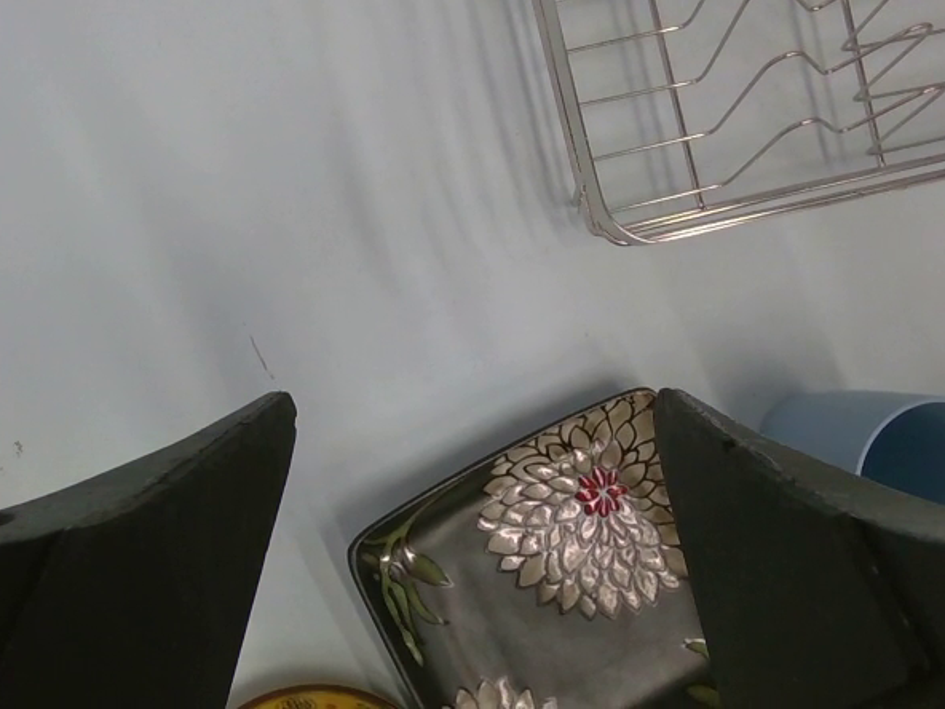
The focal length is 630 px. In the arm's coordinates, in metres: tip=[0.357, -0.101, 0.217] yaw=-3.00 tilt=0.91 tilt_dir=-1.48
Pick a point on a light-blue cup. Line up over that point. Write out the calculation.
Light-blue cup: at (915, 444)
Where the gripper would land: (452, 372)
Error right in the image ≈ 0.228 m
Error up in the image ≈ -0.036 m
Image right, in the arm's axes = (cos(yaw), sin(yaw)) = (cos(-3.00), sin(-3.00)) = (-0.990, -0.141)
Image up, in the arm's axes = (-sin(yaw), cos(yaw)) = (0.141, -0.990)
Move = error right * image right + error up * image up = 0.228 * (-0.990, -0.141) + (-0.036) * (0.141, -0.990) = (-0.231, 0.003) m
Goal = tip + move = (0.357, -0.101) + (-0.231, 0.003) = (0.126, -0.098) m
Length of the move = sqrt((-0.231)^2 + 0.003^2) = 0.231 m
Lined up before the move (within 0.02 m)? 0.231 >= 0.02, so no
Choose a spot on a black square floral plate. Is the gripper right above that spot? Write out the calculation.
Black square floral plate: at (525, 588)
Where the gripper would land: (452, 372)
Error right in the image ≈ 0.041 m
Error up in the image ≈ -0.122 m
Image right, in the arm's axes = (cos(yaw), sin(yaw)) = (cos(-3.00), sin(-3.00)) = (-0.990, -0.141)
Image up, in the arm's axes = (-sin(yaw), cos(yaw)) = (0.141, -0.990)
Move = error right * image right + error up * image up = 0.041 * (-0.990, -0.141) + (-0.122) * (0.141, -0.990) = (-0.058, 0.115) m
Goal = tip + move = (0.357, -0.101) + (-0.058, 0.115) = (0.299, 0.014) m
Length of the move = sqrt((-0.058)^2 + 0.115^2) = 0.129 m
Lined up (within 0.02 m)? 0.129 >= 0.02, so no
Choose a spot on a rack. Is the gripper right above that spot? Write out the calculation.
Rack: at (738, 85)
Where the gripper would land: (452, 372)
Error right in the image ≈ 0.169 m
Error up in the image ≈ 0.167 m
Image right, in the arm's axes = (cos(yaw), sin(yaw)) = (cos(-3.00), sin(-3.00)) = (-0.990, -0.141)
Image up, in the arm's axes = (-sin(yaw), cos(yaw)) = (0.141, -0.990)
Move = error right * image right + error up * image up = 0.169 * (-0.990, -0.141) + 0.167 * (0.141, -0.990) = (-0.144, -0.189) m
Goal = tip + move = (0.357, -0.101) + (-0.144, -0.189) = (0.213, -0.290) m
Length of the move = sqrt((-0.144)^2 + (-0.189)^2) = 0.238 m
Lined up (within 0.02 m)? 0.238 >= 0.02, so no
